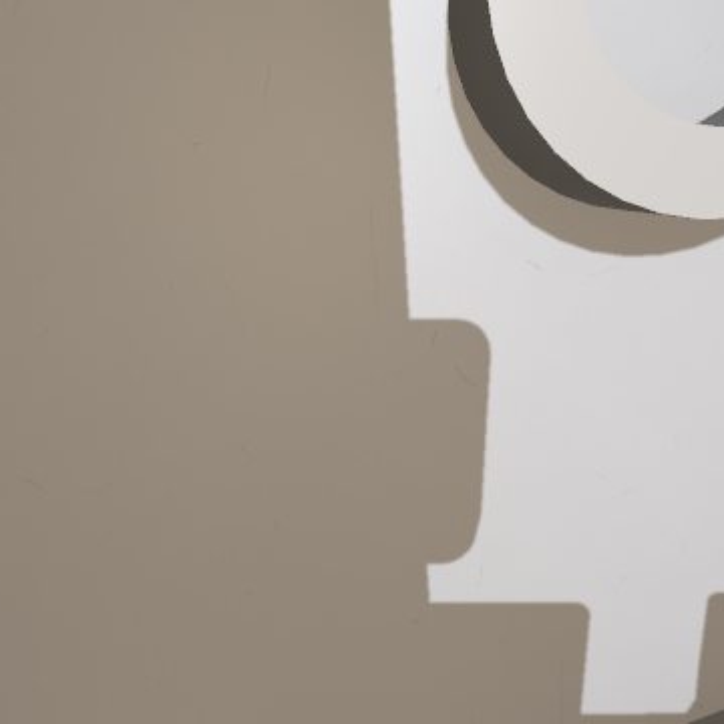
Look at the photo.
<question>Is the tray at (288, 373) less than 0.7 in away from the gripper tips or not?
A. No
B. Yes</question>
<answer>A</answer>
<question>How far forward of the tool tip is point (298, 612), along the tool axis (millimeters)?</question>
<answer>14 mm</answer>
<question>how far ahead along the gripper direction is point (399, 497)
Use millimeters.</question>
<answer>14 mm</answer>
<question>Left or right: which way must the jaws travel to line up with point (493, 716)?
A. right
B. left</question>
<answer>A</answer>
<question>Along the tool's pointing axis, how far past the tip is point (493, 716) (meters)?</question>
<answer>0.015 m</answer>
